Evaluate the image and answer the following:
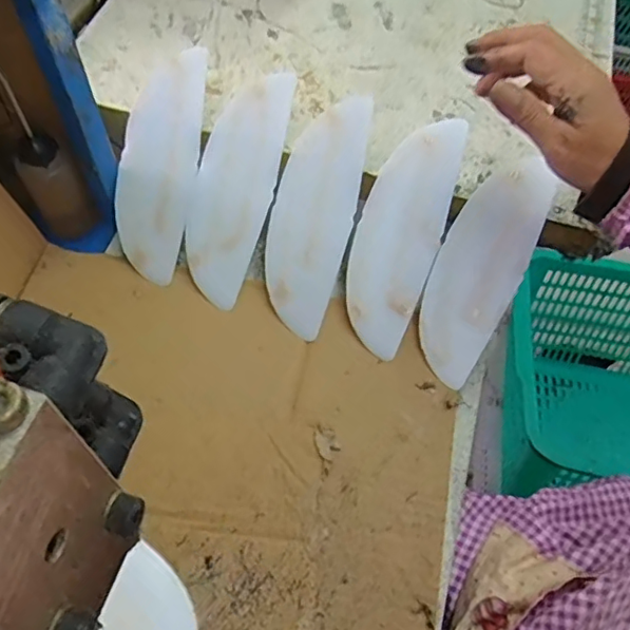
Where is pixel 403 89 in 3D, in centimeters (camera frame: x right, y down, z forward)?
(9.0, -22.9, 61.2)

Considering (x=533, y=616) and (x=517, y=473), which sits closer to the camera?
(x=533, y=616)

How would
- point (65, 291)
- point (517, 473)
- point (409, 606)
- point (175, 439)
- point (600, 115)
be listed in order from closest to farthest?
point (600, 115) → point (409, 606) → point (175, 439) → point (65, 291) → point (517, 473)

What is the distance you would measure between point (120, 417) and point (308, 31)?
594mm

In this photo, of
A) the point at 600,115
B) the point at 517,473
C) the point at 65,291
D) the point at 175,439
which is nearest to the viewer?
the point at 600,115

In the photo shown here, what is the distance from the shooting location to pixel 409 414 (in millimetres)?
489

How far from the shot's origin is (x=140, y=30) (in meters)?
0.635

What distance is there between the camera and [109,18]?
2.101 feet

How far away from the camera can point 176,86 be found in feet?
1.870

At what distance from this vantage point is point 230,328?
532 mm

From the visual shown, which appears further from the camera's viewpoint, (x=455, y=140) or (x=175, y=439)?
(x=455, y=140)

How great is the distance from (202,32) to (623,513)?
0.621m

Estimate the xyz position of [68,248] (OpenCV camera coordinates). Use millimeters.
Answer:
(-235, -63, 575)

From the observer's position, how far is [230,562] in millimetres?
425

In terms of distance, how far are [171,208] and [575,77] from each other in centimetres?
34.5

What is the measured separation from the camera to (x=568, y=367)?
1119 mm

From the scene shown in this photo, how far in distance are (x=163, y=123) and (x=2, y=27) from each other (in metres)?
0.155

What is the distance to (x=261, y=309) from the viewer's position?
0.539m

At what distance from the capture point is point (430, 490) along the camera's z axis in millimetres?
457

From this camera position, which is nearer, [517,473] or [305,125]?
[305,125]

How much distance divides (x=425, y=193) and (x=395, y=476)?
0.819 ft

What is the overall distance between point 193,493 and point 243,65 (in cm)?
41.9

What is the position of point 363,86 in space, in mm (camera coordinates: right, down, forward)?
(49, -233, 614)
